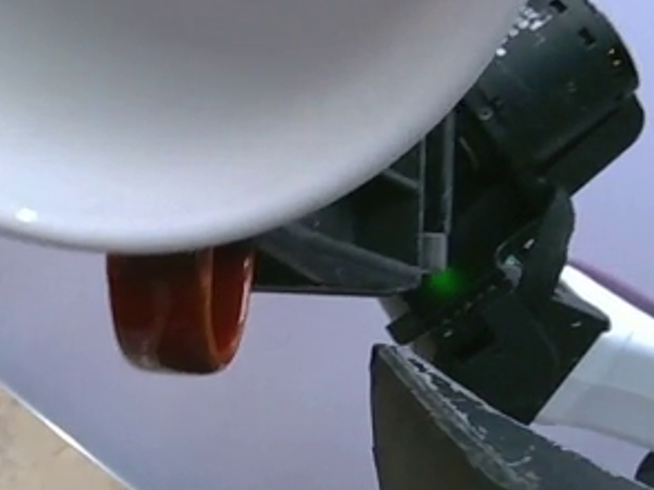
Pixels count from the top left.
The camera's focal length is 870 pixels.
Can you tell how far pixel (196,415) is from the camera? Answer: 0.820 meters
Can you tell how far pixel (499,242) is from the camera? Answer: 0.317 meters
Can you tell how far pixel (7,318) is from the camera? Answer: 0.828 meters
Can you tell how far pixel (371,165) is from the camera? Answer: 0.108 meters
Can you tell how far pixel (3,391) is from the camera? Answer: 0.789 meters
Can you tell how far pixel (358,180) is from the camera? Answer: 0.109 meters
